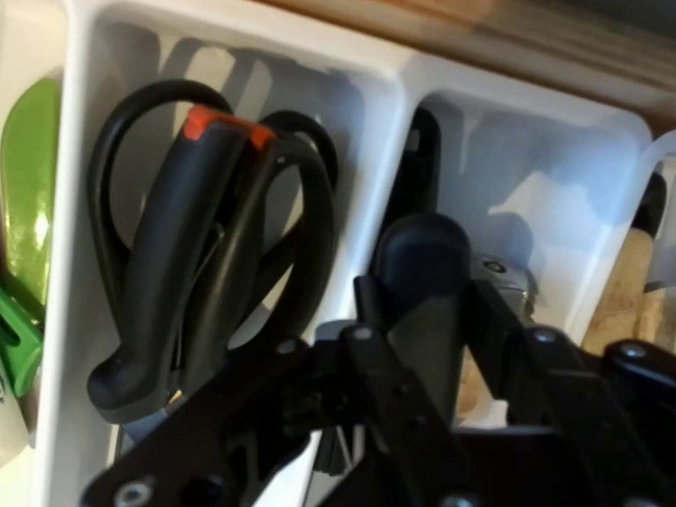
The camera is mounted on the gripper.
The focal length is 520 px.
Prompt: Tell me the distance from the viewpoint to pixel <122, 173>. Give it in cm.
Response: Roughly 15.6 centimetres.

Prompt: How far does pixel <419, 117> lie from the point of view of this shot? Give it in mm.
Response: Depth: 192 millimetres.

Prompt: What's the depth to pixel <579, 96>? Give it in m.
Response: Close to 0.172 metres.

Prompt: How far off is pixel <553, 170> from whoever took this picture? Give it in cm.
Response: It's roughly 21.3 centimetres from the lens.

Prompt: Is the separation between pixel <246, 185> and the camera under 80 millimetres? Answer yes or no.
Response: no

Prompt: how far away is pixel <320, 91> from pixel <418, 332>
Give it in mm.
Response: approx 92 millimetres

